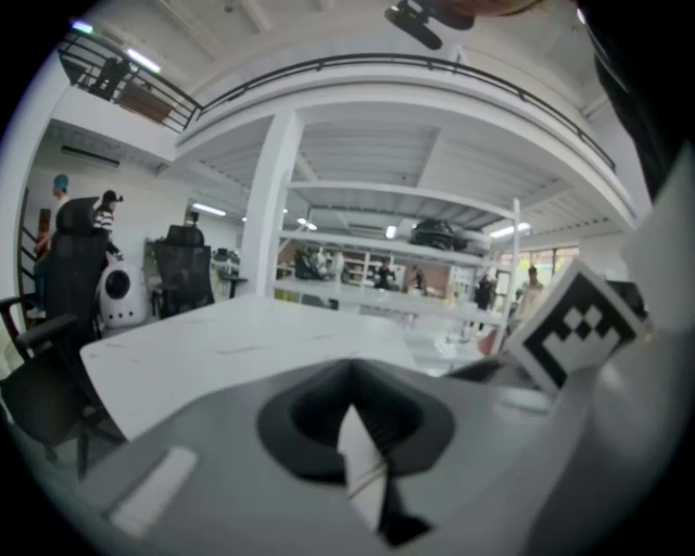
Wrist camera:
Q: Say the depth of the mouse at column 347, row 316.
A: No mouse in view, so I can't say.
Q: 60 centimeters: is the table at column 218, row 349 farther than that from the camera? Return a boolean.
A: False
